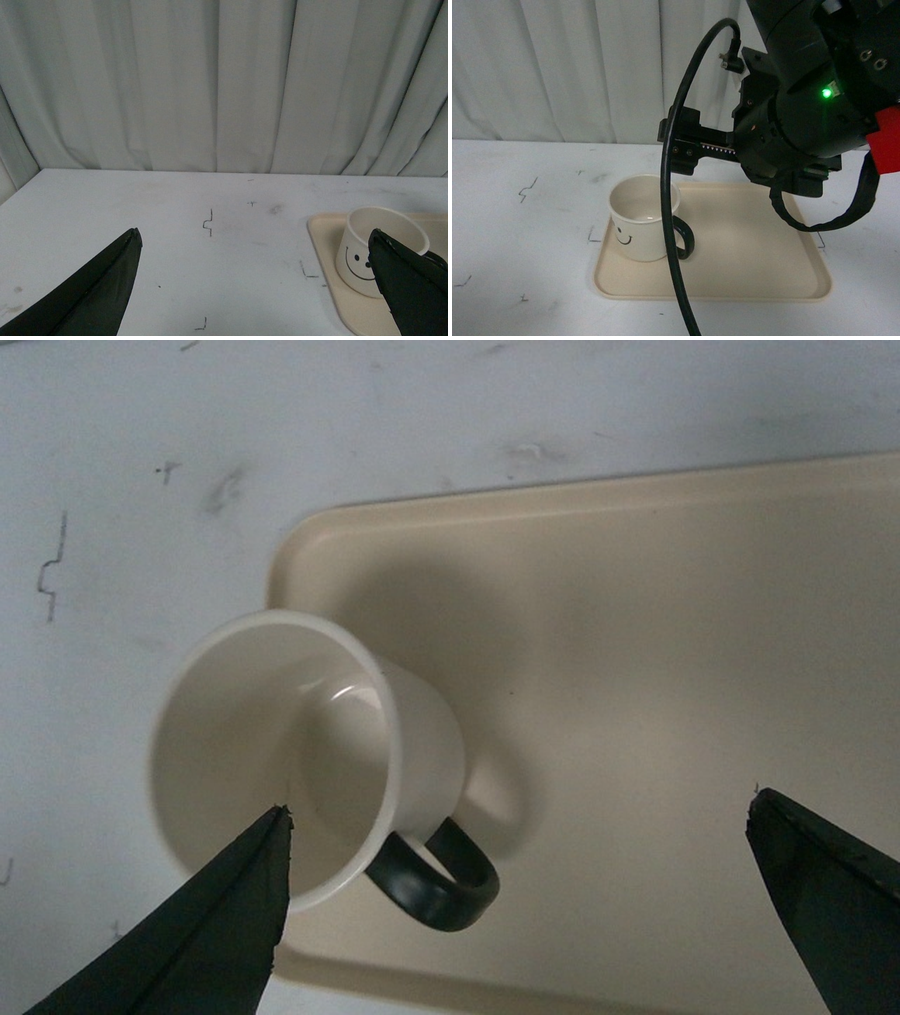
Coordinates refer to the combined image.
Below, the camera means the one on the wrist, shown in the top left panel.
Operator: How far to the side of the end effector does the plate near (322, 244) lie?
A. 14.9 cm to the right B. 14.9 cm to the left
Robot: A
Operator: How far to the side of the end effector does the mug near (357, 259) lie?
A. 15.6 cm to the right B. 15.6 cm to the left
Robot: A
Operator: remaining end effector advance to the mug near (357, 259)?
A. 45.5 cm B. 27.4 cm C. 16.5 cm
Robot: C
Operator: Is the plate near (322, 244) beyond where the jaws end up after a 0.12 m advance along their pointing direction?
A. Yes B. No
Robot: A
